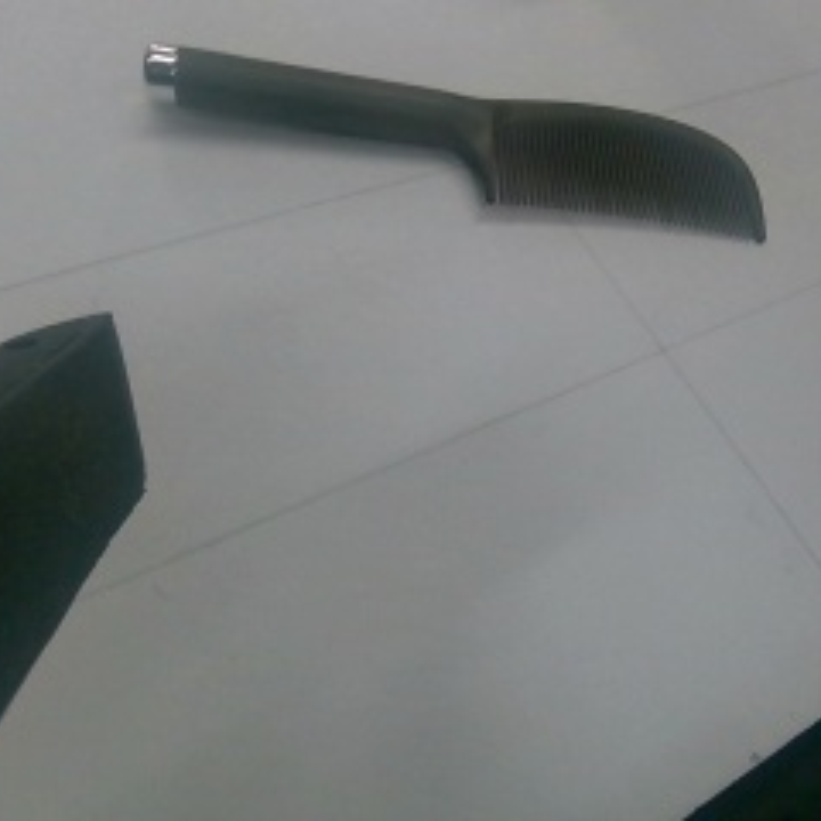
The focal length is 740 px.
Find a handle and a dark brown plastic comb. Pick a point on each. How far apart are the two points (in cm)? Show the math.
Handle: at (254, 90), depth ~ 24.1 cm
Dark brown plastic comb: at (559, 155), depth ~ 26.0 cm
Difference across the image ~ 10.3 cm
Depth difference = 26.0 - 24.1 = 1.9 cm
Straight-line distance = sqrt(difference across the image**2 + depth difference**2) = sqrt(10.3**2 + 1.9**2) = 10.5 cm
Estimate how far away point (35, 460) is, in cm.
7.0
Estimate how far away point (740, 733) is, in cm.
18.2
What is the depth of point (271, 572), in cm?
18.0
